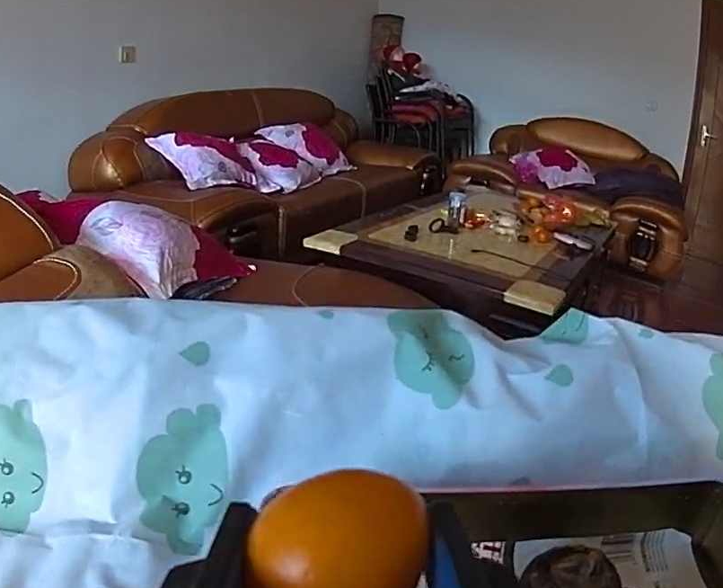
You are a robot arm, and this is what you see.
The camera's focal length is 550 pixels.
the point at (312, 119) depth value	133.4 in.
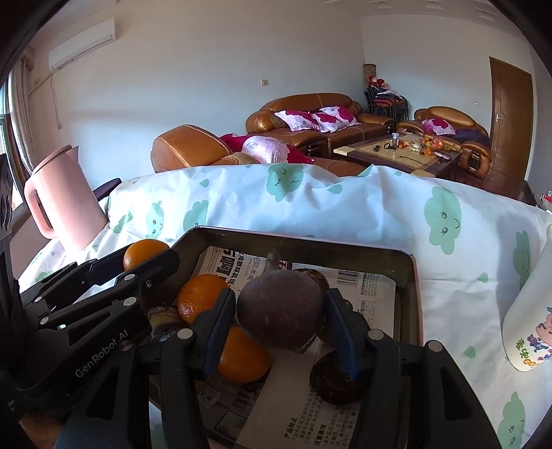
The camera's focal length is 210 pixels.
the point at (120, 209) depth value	13.2 in.
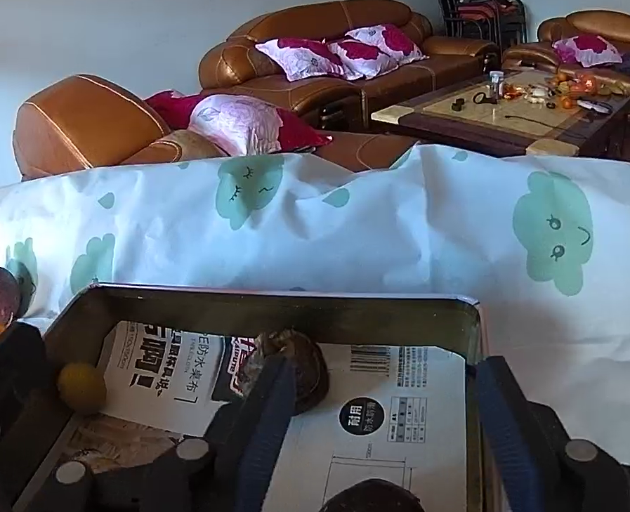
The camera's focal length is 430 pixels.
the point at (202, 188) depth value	10.1 in.
